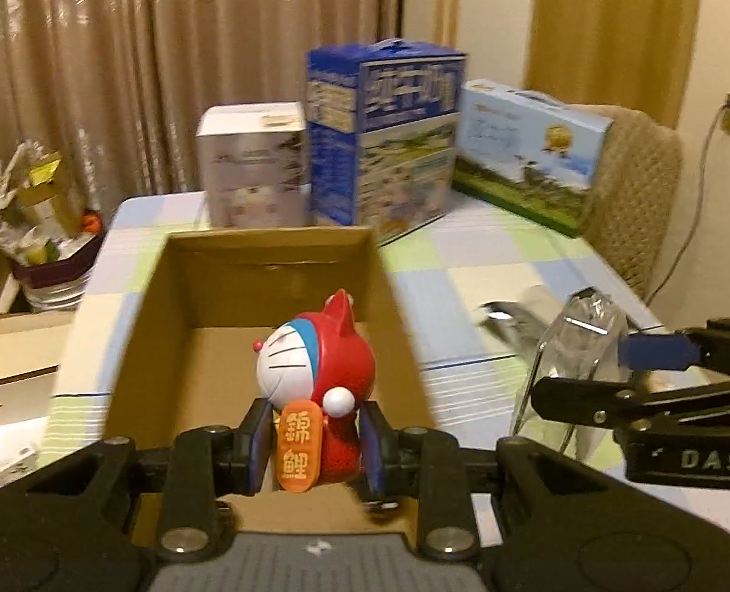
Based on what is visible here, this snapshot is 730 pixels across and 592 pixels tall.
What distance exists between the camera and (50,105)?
1.256m

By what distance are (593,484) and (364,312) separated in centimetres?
43.3

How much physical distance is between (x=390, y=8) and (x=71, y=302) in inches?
53.51

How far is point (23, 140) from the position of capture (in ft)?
4.162

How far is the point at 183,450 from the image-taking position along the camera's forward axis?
8.8 centimetres

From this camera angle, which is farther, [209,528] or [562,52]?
[562,52]

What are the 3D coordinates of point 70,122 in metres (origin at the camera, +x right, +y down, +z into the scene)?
(-1.058, -0.646, 1.313)

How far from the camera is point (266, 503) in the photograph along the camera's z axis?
1.127 feet

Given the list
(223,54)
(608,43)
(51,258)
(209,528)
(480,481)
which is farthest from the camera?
(223,54)

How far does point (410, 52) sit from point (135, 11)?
1.158m

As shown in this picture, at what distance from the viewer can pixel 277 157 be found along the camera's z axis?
1.814 feet

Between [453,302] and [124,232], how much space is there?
1.691ft

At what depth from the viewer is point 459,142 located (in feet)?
2.563

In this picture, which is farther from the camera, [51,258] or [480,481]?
[51,258]

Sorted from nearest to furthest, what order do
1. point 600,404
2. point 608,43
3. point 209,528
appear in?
point 209,528, point 600,404, point 608,43

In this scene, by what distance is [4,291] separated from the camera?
0.983 meters

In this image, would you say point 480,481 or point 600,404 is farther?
point 600,404

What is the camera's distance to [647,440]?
0.114 m

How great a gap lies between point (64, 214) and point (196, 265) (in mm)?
798

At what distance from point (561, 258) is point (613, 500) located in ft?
2.241

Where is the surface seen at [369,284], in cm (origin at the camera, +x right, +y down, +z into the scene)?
(0.5, -1.2, 47.0)

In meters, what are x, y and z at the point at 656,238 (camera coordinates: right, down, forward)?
(0.773, -0.150, 1.008)

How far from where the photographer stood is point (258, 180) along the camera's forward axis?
56.8 centimetres
